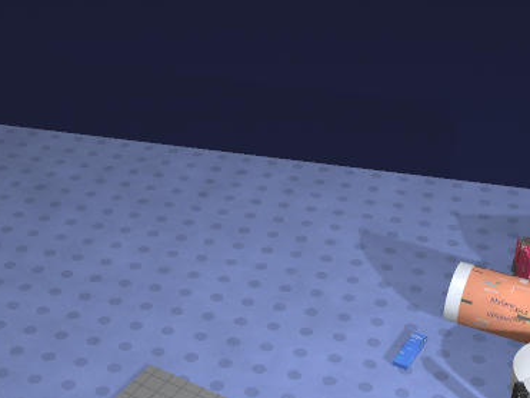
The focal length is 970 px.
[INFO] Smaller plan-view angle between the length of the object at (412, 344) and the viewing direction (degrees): 28
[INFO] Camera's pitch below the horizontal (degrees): 31
